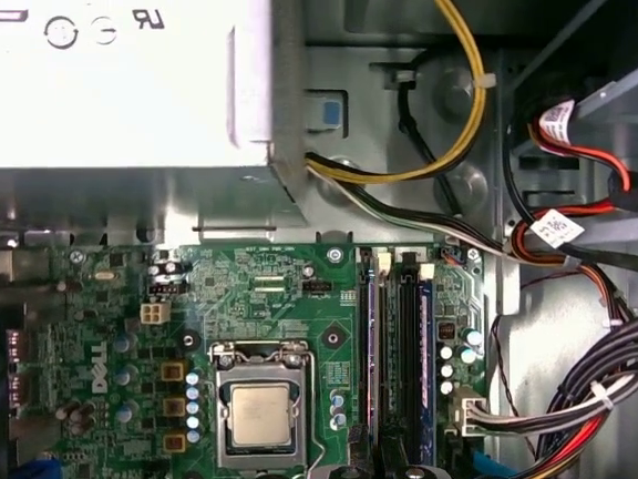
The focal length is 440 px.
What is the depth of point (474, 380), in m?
0.231
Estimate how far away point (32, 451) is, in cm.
20.7
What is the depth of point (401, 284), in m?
0.220
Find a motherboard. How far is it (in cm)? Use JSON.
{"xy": [197, 368], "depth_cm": 22.7}
